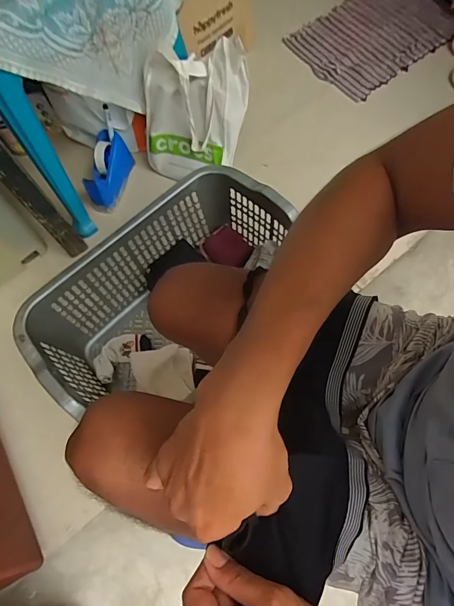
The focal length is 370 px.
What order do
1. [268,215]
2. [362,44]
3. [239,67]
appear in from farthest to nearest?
[362,44]
[239,67]
[268,215]

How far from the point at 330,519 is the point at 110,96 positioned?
102.4cm

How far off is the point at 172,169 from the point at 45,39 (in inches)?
15.63

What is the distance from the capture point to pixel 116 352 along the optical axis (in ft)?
3.158

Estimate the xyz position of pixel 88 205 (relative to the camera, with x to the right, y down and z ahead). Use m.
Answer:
(-0.363, -0.240, 1.168)

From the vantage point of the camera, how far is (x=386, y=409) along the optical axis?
386 millimetres

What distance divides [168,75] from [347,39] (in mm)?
696

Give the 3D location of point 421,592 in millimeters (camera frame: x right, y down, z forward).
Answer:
(195, 292, 298)

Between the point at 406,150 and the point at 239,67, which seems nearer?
the point at 406,150

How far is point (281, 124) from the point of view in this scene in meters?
1.326

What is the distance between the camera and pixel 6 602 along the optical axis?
2.483ft

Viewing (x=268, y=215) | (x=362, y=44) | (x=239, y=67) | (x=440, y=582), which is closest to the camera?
(x=440, y=582)

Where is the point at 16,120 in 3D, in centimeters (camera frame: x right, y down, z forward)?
(-42.0, -35.2, 93.2)

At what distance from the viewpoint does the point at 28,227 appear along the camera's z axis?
3.538 feet

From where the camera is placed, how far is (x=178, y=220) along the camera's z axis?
0.990 m

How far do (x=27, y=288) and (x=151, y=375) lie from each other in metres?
0.482

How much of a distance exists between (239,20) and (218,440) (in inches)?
55.23

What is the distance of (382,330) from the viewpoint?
439 millimetres

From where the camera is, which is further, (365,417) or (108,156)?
(108,156)

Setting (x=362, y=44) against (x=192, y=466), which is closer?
(x=192, y=466)

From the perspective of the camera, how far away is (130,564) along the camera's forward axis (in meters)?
0.767

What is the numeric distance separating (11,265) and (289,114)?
94.9 centimetres

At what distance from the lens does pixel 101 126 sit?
3.859 feet
